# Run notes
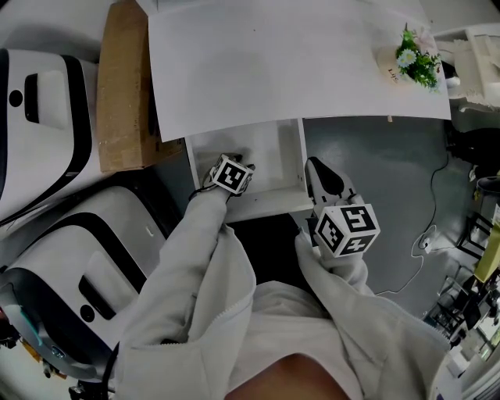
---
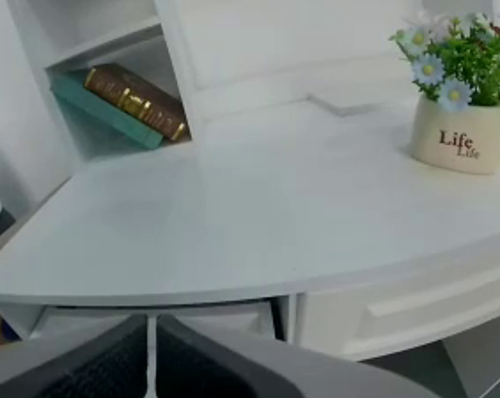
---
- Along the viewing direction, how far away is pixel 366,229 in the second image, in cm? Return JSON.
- {"value_cm": 25.7}
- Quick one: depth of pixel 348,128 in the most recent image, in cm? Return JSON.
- {"value_cm": 48.3}
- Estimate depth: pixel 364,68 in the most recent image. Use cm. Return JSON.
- {"value_cm": 70.5}
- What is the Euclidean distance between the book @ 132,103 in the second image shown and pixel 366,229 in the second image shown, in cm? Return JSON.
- {"value_cm": 43.0}
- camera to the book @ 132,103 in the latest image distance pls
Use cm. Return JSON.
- {"value_cm": 45.1}
